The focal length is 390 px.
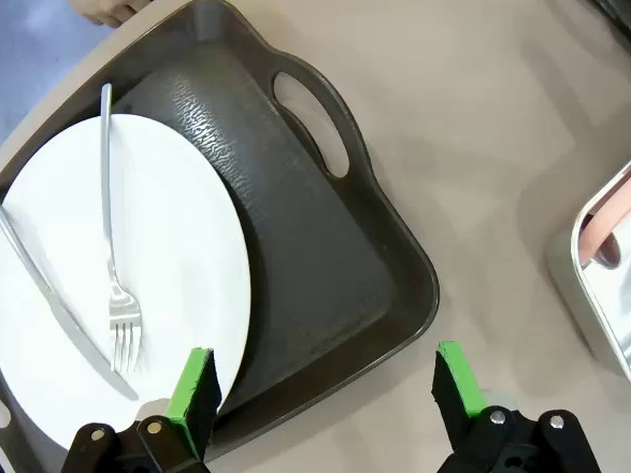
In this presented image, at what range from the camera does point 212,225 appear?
23.5cm

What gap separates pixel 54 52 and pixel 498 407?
212.9cm

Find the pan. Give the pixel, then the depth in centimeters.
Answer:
(622, 304), 21.1 centimeters

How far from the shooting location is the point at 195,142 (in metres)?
0.268

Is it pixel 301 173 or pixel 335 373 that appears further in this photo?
pixel 301 173

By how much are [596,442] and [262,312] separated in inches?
10.21

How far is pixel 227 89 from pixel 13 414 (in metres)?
0.354

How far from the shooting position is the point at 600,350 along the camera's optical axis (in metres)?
0.196

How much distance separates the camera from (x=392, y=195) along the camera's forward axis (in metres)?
0.244

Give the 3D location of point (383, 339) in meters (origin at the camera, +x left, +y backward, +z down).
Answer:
(-0.039, -0.219, 0.060)

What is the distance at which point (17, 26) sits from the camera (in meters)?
1.538

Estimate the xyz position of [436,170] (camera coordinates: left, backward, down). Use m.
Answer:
(-0.079, -0.243, -0.043)

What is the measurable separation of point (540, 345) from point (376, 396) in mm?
112

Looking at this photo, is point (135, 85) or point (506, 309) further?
point (135, 85)

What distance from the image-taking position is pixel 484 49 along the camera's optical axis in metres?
0.250

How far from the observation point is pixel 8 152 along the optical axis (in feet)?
0.990

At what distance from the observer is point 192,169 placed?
240mm
